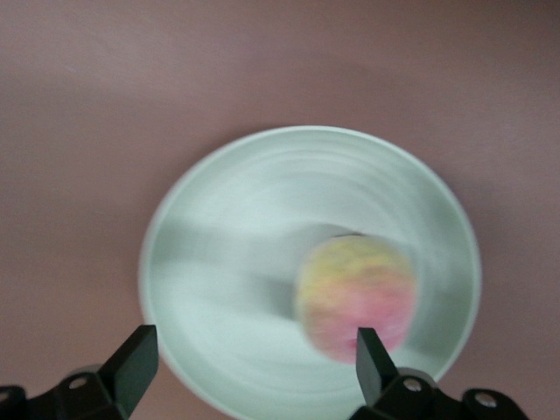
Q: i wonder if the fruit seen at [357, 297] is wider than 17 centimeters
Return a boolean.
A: False
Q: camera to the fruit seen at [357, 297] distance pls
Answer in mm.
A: 215 millimeters.
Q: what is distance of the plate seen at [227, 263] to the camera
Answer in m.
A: 0.243 meters.
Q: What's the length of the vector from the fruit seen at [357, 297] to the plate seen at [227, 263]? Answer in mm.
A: 93 millimeters.
